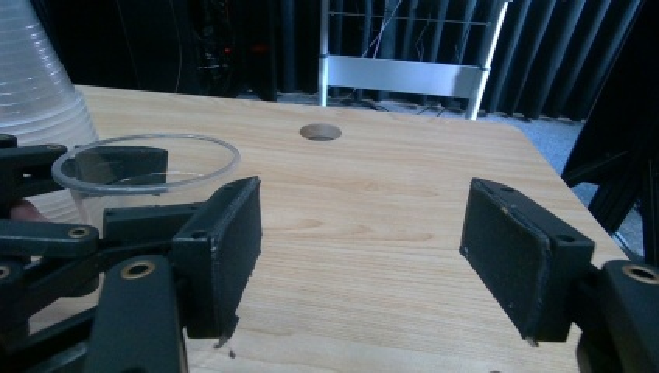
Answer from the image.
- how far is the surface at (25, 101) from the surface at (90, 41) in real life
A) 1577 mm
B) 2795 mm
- A)
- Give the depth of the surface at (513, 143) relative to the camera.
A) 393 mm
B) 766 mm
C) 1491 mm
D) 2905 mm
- A)
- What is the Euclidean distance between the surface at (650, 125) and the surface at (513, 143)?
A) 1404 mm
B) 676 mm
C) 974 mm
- C)
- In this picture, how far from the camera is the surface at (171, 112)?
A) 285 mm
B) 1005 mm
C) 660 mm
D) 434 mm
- D)
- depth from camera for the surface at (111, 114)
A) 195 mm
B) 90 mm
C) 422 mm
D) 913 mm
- C)
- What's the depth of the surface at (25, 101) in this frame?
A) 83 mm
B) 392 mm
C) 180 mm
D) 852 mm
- C)
